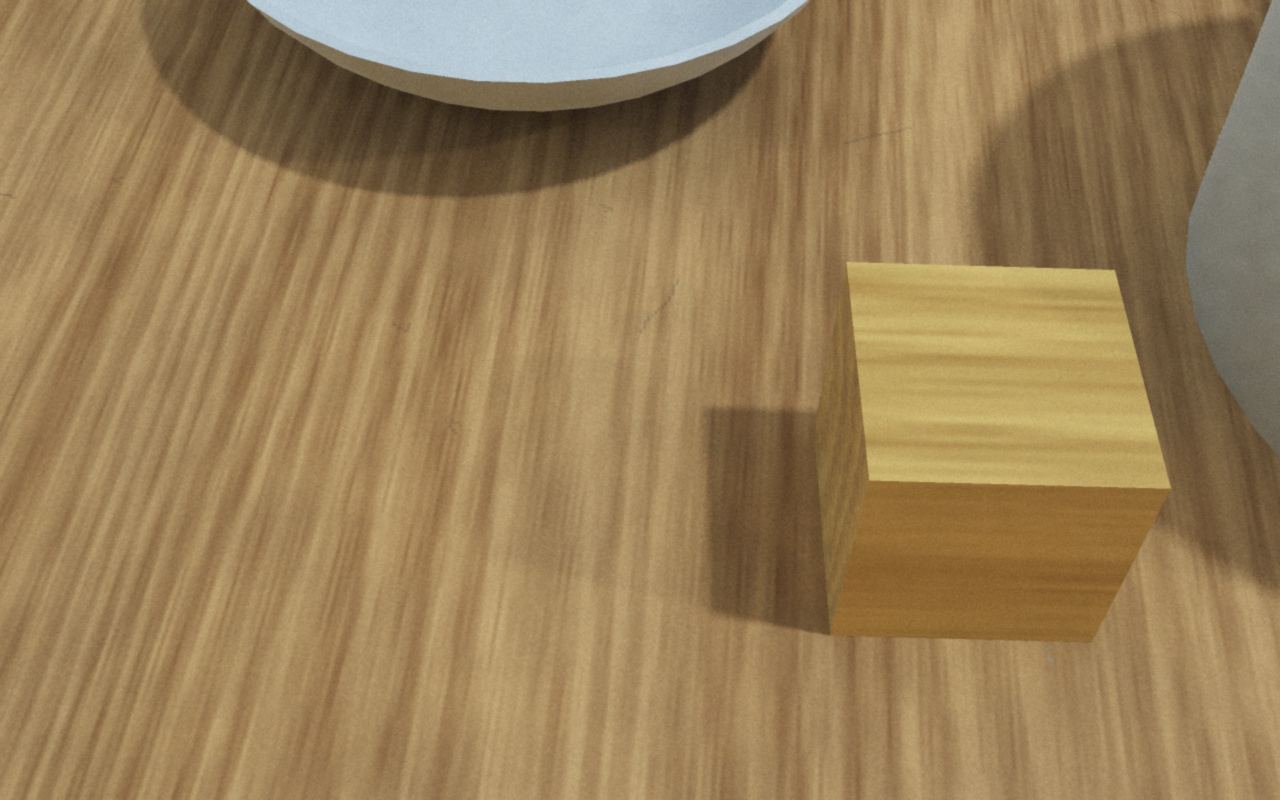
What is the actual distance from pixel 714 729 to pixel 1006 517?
58 mm

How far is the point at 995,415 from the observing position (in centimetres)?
23.1

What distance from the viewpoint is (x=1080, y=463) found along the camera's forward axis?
0.742ft

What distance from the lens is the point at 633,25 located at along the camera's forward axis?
35.3 centimetres

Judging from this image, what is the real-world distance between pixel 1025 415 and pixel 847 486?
0.099 feet

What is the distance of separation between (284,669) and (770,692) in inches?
3.13

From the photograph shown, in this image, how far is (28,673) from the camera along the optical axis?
0.248m

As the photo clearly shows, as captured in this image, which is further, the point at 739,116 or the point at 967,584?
the point at 739,116

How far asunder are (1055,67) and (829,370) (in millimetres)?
130

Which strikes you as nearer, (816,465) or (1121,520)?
(1121,520)

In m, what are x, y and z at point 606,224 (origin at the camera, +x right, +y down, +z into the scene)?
(-0.007, -0.036, 0.318)

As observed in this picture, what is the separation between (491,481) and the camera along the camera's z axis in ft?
0.903

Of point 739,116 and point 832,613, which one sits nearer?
point 832,613

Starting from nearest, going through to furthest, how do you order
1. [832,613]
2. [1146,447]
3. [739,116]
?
1. [1146,447]
2. [832,613]
3. [739,116]

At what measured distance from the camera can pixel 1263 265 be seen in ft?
0.905

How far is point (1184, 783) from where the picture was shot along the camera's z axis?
24.3 centimetres

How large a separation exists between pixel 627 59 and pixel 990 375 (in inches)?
5.64

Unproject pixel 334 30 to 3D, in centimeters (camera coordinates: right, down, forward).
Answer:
(-6.7, -8.2, 33.8)

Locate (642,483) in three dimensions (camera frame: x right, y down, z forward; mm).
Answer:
(0, 15, 276)

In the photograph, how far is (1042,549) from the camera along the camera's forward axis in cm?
23.7

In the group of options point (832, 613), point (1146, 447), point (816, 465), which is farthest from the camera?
point (816, 465)

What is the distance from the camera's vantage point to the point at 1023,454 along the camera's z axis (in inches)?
8.93

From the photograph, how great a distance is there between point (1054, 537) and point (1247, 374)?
7.8 cm
